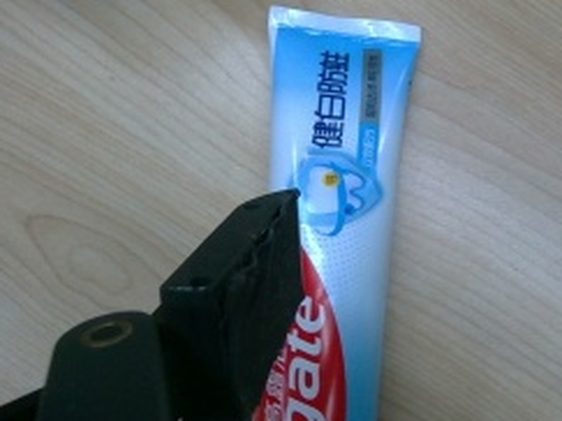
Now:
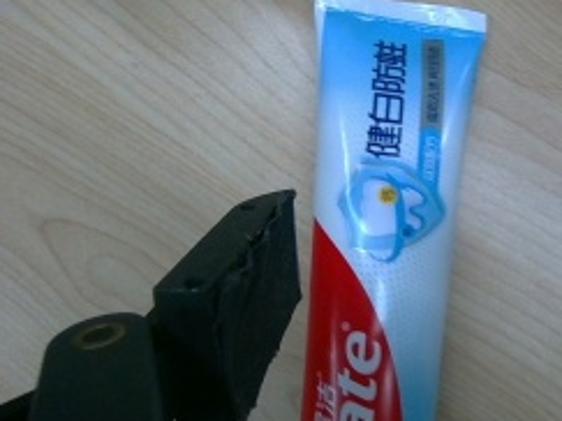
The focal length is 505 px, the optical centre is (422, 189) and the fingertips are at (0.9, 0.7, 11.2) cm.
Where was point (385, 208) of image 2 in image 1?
[328, 190]
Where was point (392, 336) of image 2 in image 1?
[335, 301]
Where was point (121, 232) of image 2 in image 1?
[98, 225]
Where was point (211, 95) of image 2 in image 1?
[179, 103]
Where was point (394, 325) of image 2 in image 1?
[337, 290]
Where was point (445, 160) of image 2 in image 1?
[382, 150]
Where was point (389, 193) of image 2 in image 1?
[332, 177]
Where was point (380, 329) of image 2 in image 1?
[324, 293]
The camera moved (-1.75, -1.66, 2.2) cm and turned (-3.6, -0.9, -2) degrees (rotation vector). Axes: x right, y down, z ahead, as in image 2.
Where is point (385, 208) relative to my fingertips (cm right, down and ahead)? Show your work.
In image 1: (328, 190)
Lens distortion: small
Without the rotation = (328, 190) rotated by (3.6, 0.9, 2) degrees = (337, 155)
Shift in y = 155 - 208 = -53 px
Pixels from centre = 155 - 189 = -34 px
Depth = (focal length × move down - pixels from centre × move ahead) / shift = (505 × (-1.66) - (-34) × 2.2) / (-53) = (-838.3 - (-74.8)) / (-53) = -763.5 / (-53) = 14.4 cm
Right of the camera = (x - centre x) × depth / focal length = (385 - 422) × 14.4 / 505 = -1.1 cm
Down from the camera = (y - centre y) × depth / focal length = (208 - 189) × 14.4 / 505 = 0.5 cm
From the fingertips = (right, down, depth) - fingertips = (-1.1, 0.5, 14.4) - (0.9, 0.7, 11.2) = (-2.0, -0.2, 3.2) cm
Between the fingers? no
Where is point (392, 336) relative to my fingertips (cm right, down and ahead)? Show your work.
In image 1: (335, 301)
Lens distortion: small
Without the rotation = (335, 301) rotated by (3.6, 0.9, 2) degrees = (341, 265)
Shift in y = 265 - 336 = -71 px
Pixels from centre = 265 - 189 = 76 px
Depth = (focal length × move down - pixels from centre × move ahead) / shift = (505 × (-1.66) - 76 × 2.2) / (-71) = (-838.3 - 167.2) / (-71) = -1005.5 / (-71) = 14.2 cm
Right of the camera = (x - centre x) × depth / focal length = (392 - 422) × 14.2 / 505 = -0.8 cm
Down from the camera = (y - centre y) × depth / focal length = (336 - 189) × 14.2 / 505 = 4.1 cm
From the fingertips = (right, down, depth) - fingertips = (-0.8, 4.1, 14.2) - (0.9, 0.7, 11.2) = (-1.7, 3.4, 3.0) cm
Between the fingers? no
